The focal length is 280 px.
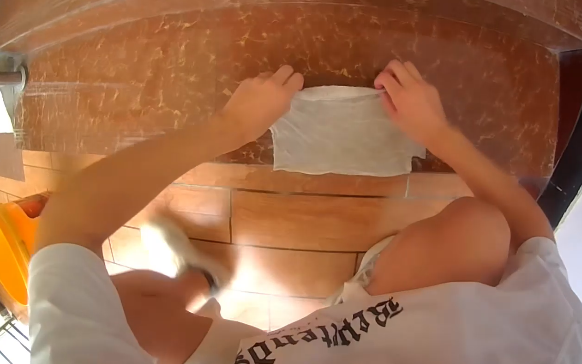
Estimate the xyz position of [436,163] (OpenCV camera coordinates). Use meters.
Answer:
(0.286, -0.032, 0.504)

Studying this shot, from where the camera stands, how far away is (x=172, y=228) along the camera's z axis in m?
0.762

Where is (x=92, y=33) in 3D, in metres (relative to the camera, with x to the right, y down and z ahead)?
(-0.492, -0.349, 0.497)

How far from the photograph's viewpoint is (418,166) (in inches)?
20.31

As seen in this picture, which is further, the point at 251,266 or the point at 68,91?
the point at 251,266

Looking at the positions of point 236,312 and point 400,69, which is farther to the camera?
point 236,312

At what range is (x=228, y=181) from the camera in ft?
2.378

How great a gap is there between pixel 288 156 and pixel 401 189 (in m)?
0.335

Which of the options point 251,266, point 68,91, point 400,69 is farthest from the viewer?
point 251,266

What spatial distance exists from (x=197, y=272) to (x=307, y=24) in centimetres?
60.7

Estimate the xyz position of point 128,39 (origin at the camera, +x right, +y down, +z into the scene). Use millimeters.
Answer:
(-370, -311, 503)

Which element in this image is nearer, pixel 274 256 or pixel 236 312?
pixel 274 256

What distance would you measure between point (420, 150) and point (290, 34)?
0.328 metres

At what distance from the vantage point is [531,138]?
47.8 cm

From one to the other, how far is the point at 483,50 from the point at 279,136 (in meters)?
0.467

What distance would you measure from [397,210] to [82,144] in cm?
84.1

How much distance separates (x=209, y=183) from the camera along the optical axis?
0.731 metres

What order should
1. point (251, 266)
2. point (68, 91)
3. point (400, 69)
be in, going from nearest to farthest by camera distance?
point (400, 69) → point (68, 91) → point (251, 266)

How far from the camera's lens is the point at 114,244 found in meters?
0.854

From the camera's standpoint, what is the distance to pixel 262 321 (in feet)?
2.758

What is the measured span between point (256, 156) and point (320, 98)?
0.543 feet

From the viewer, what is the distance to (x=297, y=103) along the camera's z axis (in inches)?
19.29

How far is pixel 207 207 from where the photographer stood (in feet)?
2.453
